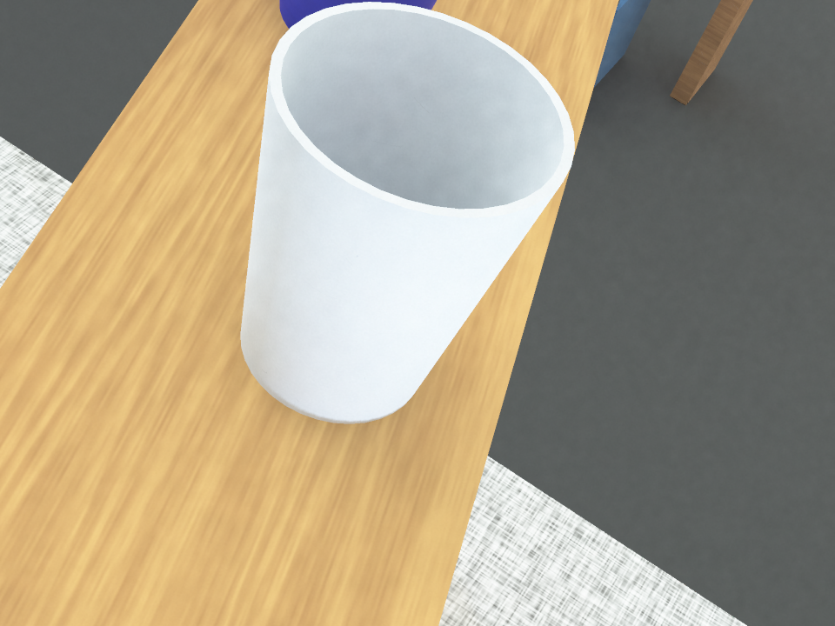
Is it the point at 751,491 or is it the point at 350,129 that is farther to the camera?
the point at 751,491

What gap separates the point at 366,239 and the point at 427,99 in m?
0.074

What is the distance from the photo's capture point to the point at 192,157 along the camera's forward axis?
48.1 centimetres

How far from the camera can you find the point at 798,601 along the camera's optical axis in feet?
6.954

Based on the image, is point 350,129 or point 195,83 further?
point 195,83

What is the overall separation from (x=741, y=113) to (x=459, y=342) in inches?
101.03

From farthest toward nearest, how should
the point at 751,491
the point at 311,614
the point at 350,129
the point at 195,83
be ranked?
the point at 751,491 → the point at 195,83 → the point at 350,129 → the point at 311,614

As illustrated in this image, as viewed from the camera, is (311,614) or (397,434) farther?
(397,434)

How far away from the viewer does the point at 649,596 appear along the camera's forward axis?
1.023 meters

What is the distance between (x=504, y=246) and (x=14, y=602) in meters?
0.152

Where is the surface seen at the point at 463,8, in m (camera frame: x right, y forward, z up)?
(0.018, 0.584, 0.123)

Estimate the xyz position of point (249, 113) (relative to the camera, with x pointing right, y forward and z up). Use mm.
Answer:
(-59, 504, 70)

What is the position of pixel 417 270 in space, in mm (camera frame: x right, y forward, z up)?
(0, 364, 11)

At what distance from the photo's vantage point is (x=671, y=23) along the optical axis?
305.7cm

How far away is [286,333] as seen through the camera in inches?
15.72

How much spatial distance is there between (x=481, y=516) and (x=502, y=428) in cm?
115.3

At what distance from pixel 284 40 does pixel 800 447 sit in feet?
6.841

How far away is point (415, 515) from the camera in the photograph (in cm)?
41.1

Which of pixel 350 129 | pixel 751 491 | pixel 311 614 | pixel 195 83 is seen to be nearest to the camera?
pixel 311 614

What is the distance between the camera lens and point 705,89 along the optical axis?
293.0 cm

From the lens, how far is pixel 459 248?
358 mm

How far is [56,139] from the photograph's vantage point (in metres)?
2.311

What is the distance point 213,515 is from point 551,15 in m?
0.295
